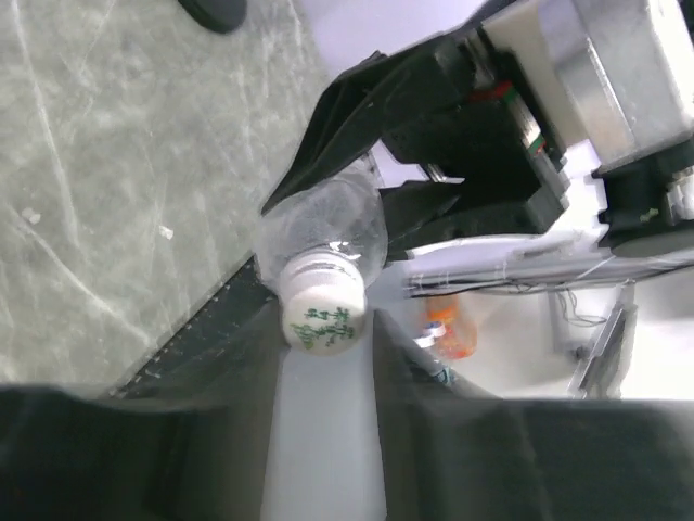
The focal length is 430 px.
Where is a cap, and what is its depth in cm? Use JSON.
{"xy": [321, 295], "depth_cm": 13.7}
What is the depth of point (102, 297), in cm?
31.5
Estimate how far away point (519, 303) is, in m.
0.948
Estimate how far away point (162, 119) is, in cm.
38.4
